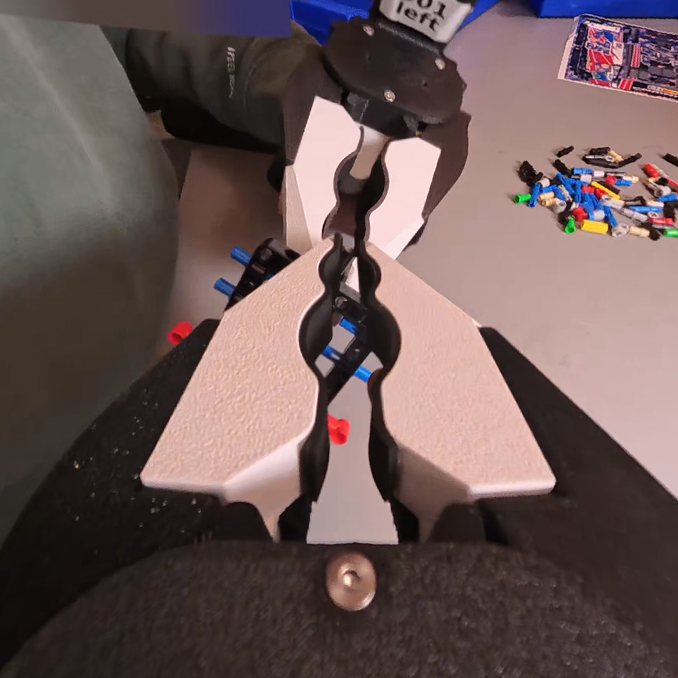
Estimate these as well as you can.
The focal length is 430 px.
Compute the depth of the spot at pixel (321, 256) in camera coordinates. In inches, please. 4.6
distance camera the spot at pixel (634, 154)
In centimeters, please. 33.8
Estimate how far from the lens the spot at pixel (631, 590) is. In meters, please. 0.056
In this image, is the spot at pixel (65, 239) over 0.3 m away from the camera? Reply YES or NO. NO
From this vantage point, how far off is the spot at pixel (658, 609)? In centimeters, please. 5.4
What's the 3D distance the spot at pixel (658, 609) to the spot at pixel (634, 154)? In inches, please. 16.0
